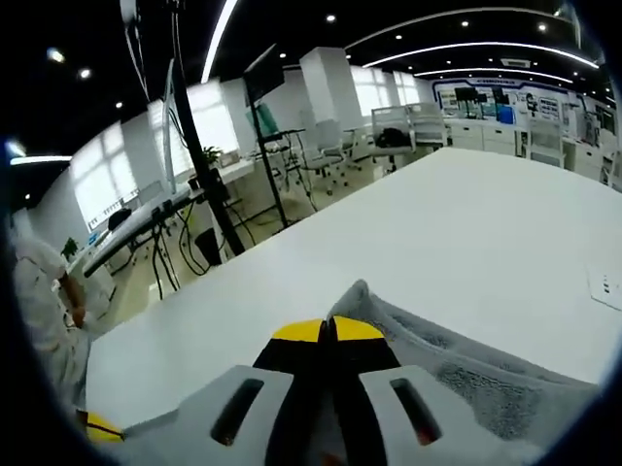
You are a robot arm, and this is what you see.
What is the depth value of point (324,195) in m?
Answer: 2.75
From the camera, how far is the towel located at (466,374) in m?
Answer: 0.09
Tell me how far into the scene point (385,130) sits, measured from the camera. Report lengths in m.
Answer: 2.06
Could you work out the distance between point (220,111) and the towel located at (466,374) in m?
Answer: 4.86
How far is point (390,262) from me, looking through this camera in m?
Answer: 0.22
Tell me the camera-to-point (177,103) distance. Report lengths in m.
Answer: 0.35
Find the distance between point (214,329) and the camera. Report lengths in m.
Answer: 0.18
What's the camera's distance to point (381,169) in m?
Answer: 3.31
